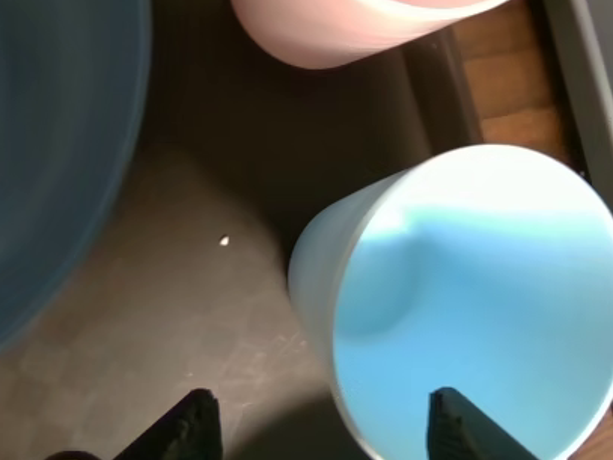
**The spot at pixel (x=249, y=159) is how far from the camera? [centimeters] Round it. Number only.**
17

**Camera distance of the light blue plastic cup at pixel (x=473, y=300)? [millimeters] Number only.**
150

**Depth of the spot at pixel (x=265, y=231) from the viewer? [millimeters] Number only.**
174

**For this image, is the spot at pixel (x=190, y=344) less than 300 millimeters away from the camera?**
yes

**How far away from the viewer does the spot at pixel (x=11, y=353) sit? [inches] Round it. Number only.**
6

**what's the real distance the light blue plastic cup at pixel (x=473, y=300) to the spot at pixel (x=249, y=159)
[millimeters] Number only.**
88

